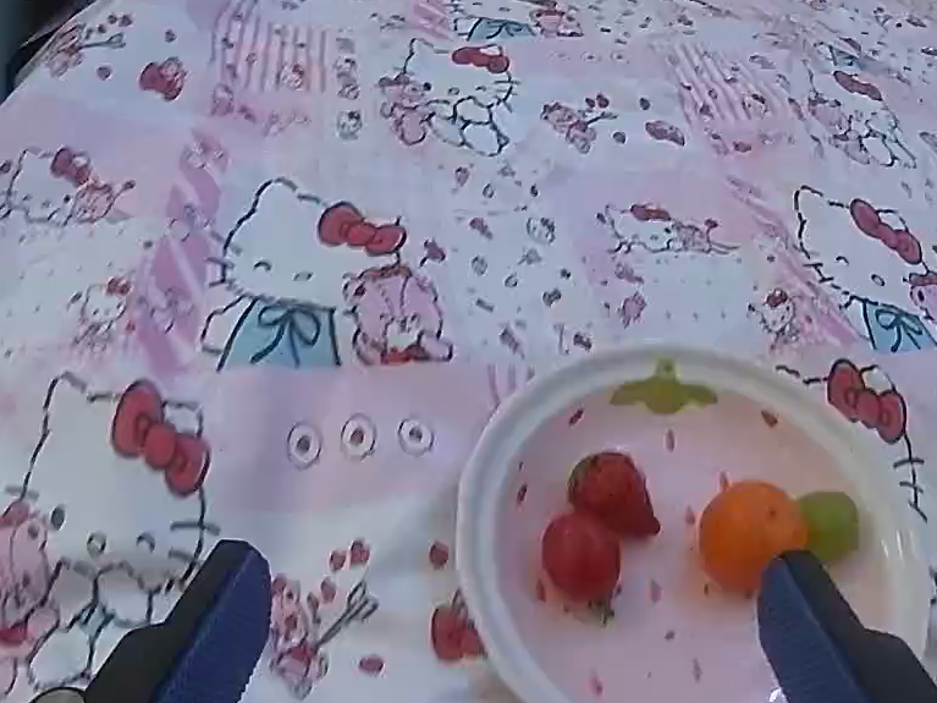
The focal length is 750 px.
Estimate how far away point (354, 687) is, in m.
0.234
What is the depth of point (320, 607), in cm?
25.8
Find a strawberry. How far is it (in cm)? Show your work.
Position in the image: (605, 485)
Edge pixels: (593, 453), (623, 537)
Apparent size = √((623 - 593)² + (537 - 453)²) = 89 px
Actual size ≈ 3.6 cm
Distance = focal length · actual size / apparent size = 750 · 3.6 / 89 = 30.3 cm
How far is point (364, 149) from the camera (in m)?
0.416
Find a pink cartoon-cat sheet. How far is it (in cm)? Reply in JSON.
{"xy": [326, 181], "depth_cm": 39.3}
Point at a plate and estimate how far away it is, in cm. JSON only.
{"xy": [666, 690], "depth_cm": 26.0}
